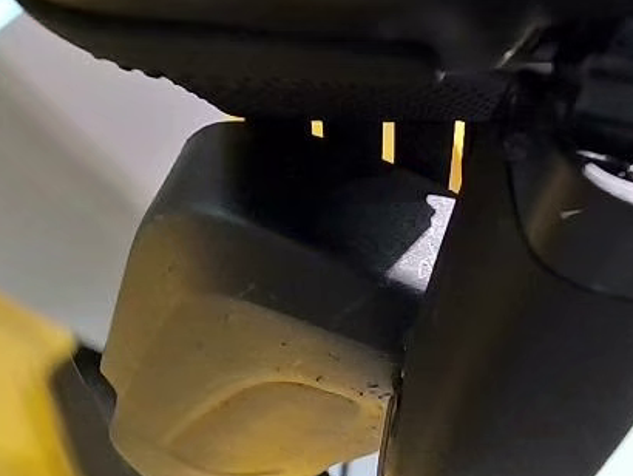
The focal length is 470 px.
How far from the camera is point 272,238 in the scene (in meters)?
0.100

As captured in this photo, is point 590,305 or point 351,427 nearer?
point 590,305

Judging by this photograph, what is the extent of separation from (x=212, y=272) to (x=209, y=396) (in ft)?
0.130

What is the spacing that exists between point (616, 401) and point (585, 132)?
1.89 inches

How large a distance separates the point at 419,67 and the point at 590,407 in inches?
2.62

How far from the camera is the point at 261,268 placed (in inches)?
4.01

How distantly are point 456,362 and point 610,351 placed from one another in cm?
2.7

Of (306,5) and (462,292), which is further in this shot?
(462,292)

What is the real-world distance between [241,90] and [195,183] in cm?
3.2

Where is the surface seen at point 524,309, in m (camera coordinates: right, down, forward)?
(0.034, 0.012, 0.073)

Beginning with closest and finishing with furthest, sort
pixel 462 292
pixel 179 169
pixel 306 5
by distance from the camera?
1. pixel 306 5
2. pixel 462 292
3. pixel 179 169

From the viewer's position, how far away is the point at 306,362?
0.359 ft

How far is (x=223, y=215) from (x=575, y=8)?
73mm

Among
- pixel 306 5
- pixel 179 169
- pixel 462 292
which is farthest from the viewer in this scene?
pixel 179 169

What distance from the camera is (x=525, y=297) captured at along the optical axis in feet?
0.236

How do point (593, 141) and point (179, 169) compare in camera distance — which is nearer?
point (593, 141)

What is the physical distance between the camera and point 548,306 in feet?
0.234

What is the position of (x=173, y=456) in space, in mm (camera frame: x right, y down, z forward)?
(-40, 63, 146)

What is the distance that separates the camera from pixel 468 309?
0.079 m

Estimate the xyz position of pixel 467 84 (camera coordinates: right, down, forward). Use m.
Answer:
(0.024, -0.025, 0.071)

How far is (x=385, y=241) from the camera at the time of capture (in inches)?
4.13

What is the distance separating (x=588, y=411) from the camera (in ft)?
0.258

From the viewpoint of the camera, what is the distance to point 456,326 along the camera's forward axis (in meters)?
0.082
